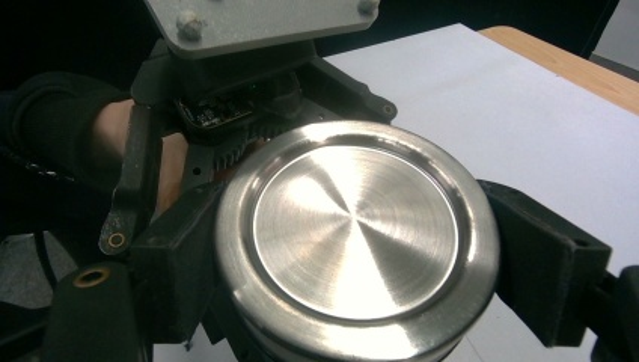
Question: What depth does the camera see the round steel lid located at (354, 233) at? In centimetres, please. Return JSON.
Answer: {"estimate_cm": 7.5}

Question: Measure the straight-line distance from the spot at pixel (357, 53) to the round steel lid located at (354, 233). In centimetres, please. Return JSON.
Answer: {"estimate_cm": 47.4}

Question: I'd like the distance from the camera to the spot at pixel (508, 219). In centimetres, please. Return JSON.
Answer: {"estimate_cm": 7.7}

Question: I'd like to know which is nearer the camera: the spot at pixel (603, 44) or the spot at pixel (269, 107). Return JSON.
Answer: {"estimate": "spot at pixel (269, 107)"}

